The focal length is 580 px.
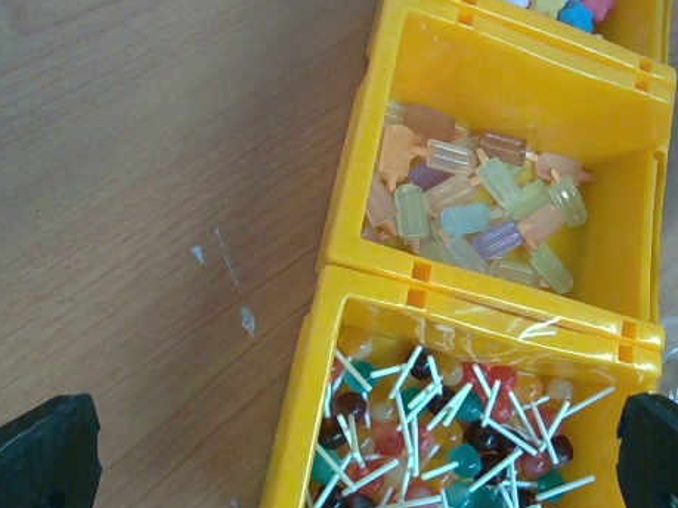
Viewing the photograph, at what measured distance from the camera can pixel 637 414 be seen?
8.9cm

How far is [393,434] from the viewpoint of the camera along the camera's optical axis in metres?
0.26

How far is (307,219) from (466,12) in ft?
0.39

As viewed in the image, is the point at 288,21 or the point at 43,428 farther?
the point at 288,21

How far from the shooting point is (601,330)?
220 millimetres

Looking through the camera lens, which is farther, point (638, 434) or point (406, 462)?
point (406, 462)

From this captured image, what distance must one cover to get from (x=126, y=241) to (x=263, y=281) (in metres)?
0.06

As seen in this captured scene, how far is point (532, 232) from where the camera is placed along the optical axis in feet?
0.99

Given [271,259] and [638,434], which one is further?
[271,259]

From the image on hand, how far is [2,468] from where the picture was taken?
7.3cm

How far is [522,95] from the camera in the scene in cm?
27.3

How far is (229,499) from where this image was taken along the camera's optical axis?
0.824 ft

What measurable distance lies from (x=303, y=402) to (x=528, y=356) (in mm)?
101

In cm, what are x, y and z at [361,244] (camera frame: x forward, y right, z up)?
(20.4, 0.8, 0.4)

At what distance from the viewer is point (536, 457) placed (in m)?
0.27

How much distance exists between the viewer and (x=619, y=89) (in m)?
0.25

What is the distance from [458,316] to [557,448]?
110 millimetres

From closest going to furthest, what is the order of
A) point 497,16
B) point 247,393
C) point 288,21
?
1. point 497,16
2. point 247,393
3. point 288,21

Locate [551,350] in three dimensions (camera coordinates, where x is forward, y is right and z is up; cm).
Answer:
(21.8, 8.1, -3.7)

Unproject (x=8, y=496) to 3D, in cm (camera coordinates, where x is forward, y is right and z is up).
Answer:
(7.5, -4.1, -3.0)

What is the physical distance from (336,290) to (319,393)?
0.113 feet

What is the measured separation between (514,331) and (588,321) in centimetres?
3.0

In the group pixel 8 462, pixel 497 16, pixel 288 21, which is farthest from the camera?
pixel 288 21
